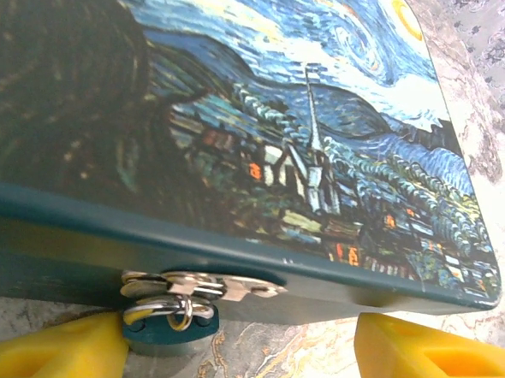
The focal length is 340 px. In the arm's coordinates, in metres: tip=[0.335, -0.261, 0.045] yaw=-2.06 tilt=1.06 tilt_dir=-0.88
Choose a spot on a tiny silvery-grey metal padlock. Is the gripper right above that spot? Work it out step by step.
Tiny silvery-grey metal padlock: pixel (168, 321)
Where the gripper would land: (240, 332)
Offset right in the image: about -0.020 m
Offset up in the image: about 0.002 m
Image right, in the arm's axes = (cos(yaw), sin(yaw)) = (cos(-2.06), sin(-2.06)) = (-0.470, -0.883)
Image up, in the arm's axes = (-sin(yaw), cos(yaw)) = (0.883, -0.470)
Move = offset right * image right + offset up * image up = -0.020 * (-0.470, -0.883) + 0.002 * (0.883, -0.470) = (0.011, 0.017) m
New position = tip + move = (0.335, -0.261) + (0.011, 0.017) = (0.346, -0.244) m
Length of the move = sqrt(0.011^2 + 0.017^2) = 0.02025 m
Lined up (within 0.02 m)? 0.02025 >= 0.02, so no
